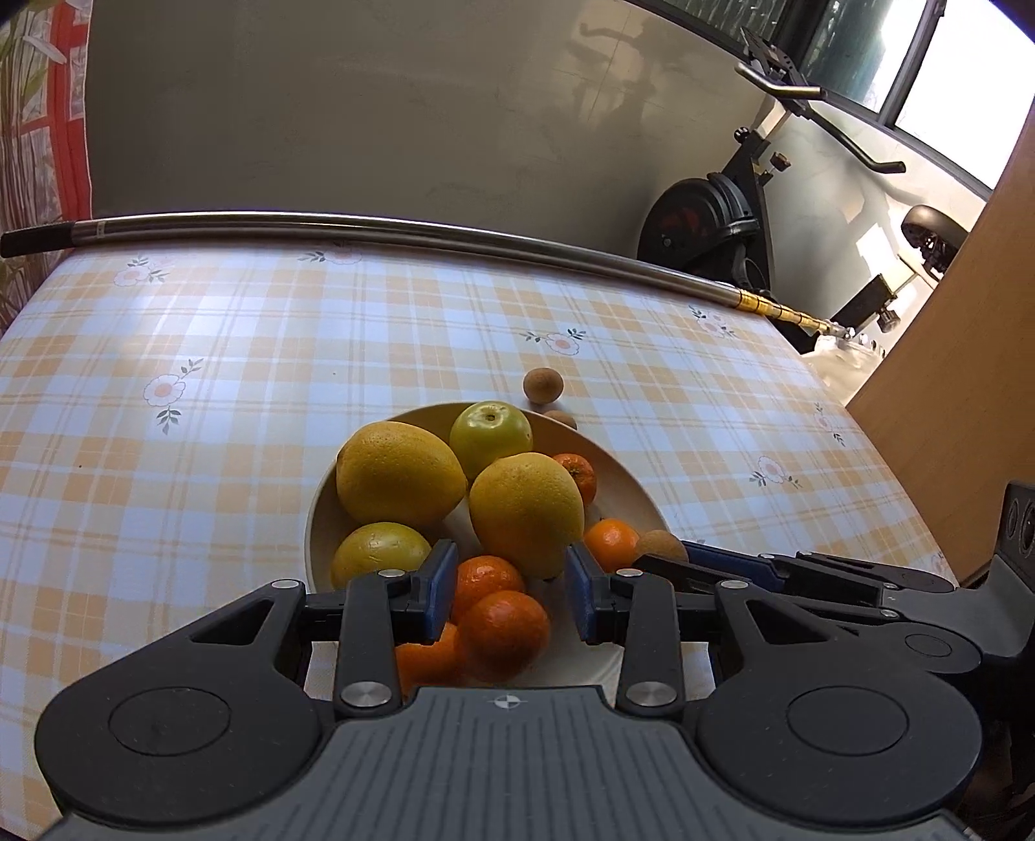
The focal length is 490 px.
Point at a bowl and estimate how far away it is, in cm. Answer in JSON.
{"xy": [569, 661], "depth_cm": 20.3}
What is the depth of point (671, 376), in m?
0.438
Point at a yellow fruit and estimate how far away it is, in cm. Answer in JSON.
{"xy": [526, 503], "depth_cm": 21.7}
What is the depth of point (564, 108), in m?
1.207
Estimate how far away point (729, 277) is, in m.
1.140
